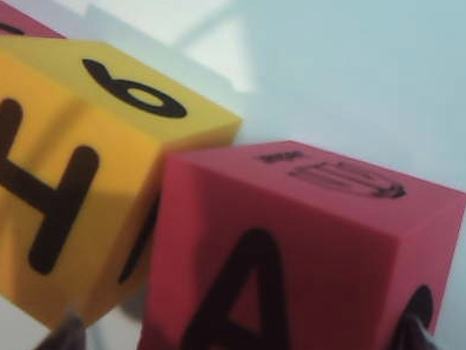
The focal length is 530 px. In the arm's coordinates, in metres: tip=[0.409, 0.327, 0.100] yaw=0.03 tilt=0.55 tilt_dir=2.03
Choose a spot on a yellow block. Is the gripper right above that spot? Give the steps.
Yellow block: at (40, 195)
Where the gripper would land: (245, 325)
Gap right in the picture ≈ -0.049 m
Gap up in the picture ≈ 0.018 m
Picture right, in the arm's axes = (cos(yaw), sin(yaw)) = (cos(0.03), sin(0.03)) = (1.000, 0.030)
Picture up, in the arm's axes = (-sin(yaw), cos(yaw)) = (-0.030, 1.000)
Move = gap right * picture right + gap up * picture up = -0.049 * (1.000, 0.030) + 0.018 * (-0.030, 1.000) = (-0.050, 0.017) m
Target = tip + move = (0.409, 0.327) + (-0.050, 0.017) = (0.359, 0.344) m
Distance to move = sqrt((-0.050)^2 + 0.017^2) = 0.053 m
Lined up (within 0.02 m)? 0.053 >= 0.02, so no
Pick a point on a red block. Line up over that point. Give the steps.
Red block: at (285, 288)
Where the gripper would land: (245, 325)
Gap right in the picture ≈ 0.008 m
Gap up in the picture ≈ 0.008 m
Picture right, in the arm's axes = (cos(yaw), sin(yaw)) = (cos(0.03), sin(0.03)) = (1.000, 0.030)
Picture up, in the arm's axes = (-sin(yaw), cos(yaw)) = (-0.030, 1.000)
Move = gap right * picture right + gap up * picture up = 0.008 * (1.000, 0.030) + 0.008 * (-0.030, 1.000) = (0.008, 0.008) m
Target = tip + move = (0.409, 0.327) + (0.008, 0.008) = (0.417, 0.335) m
Distance to move = sqrt(0.008^2 + 0.008^2) = 0.011 m
Lined up before moving (within 0.02 m)? 0.011 < 0.02, so yes
